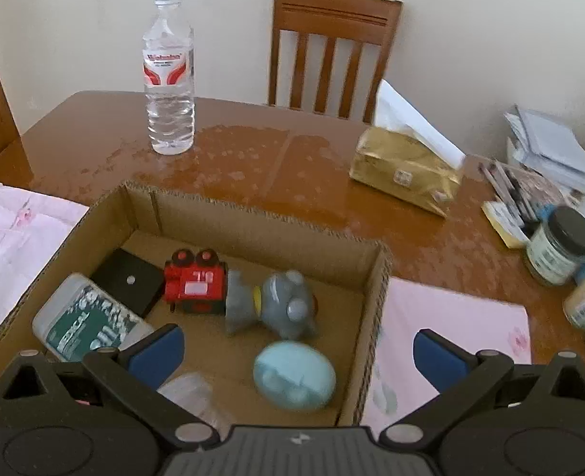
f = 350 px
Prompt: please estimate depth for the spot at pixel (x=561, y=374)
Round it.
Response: Looks like 7 centimetres.

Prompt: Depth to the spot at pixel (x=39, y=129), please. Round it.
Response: Depth: 50 centimetres.

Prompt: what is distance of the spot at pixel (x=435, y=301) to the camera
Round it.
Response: The spot at pixel (x=435, y=301) sits about 32 centimetres away.

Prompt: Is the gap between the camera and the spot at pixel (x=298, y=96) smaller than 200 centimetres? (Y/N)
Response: Y

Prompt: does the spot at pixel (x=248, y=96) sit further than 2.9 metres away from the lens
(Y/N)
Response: N

